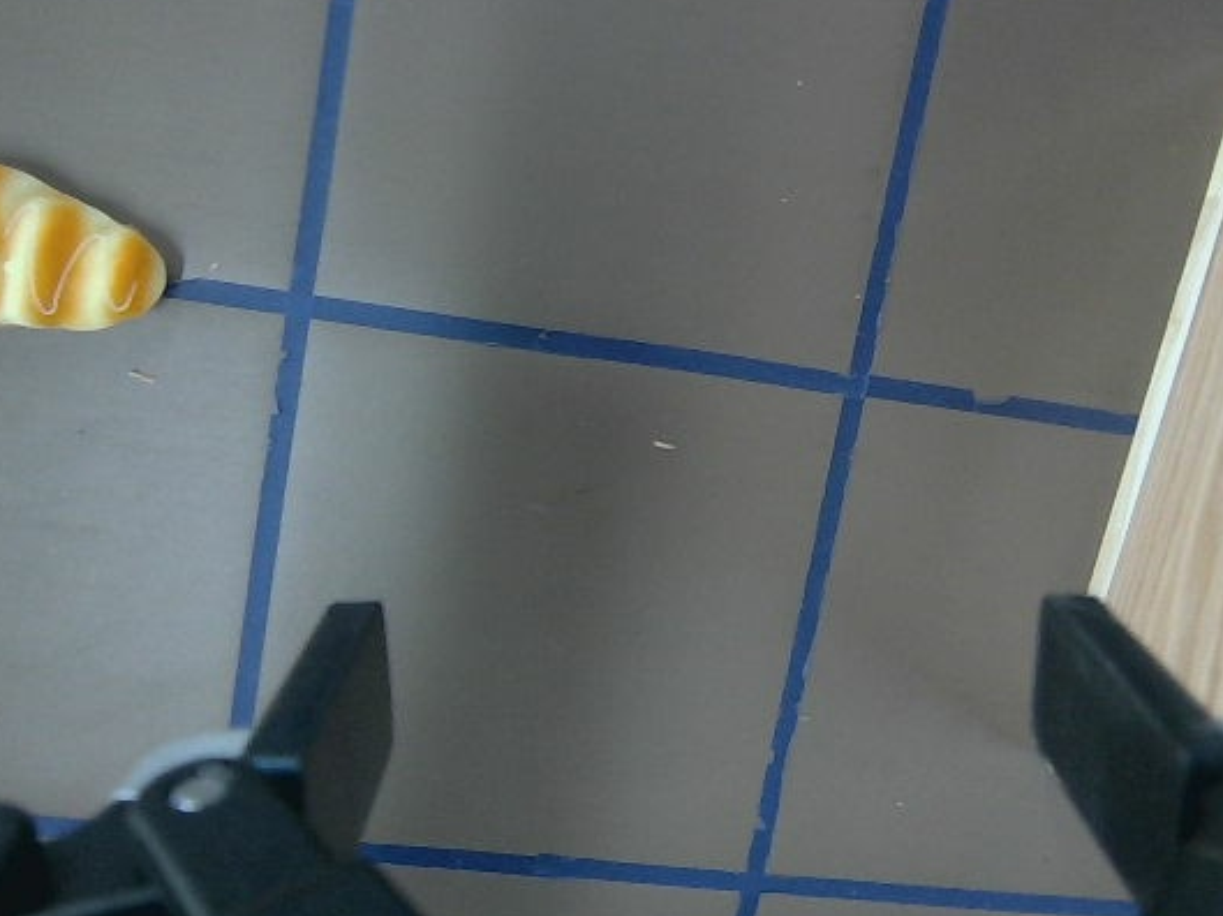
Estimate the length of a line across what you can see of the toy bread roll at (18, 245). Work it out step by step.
True size ≈ 5.8 cm
Opposite edges: (15, 324), (22, 172)
Apparent size = √((22 - 15)² + (324 - 172)²) = 152 px
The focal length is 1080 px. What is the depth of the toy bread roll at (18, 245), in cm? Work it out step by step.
Distance = focal length · true size / apparent size = 1080 · 5.8 / 152 = 41.2 cm
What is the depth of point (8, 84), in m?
0.42
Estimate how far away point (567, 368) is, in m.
0.46
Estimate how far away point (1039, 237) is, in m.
0.47
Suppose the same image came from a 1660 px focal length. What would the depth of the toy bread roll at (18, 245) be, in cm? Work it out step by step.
Distance = focal length · true size / apparent size = 1660 · 5.8 / 152 = 63.3 cm
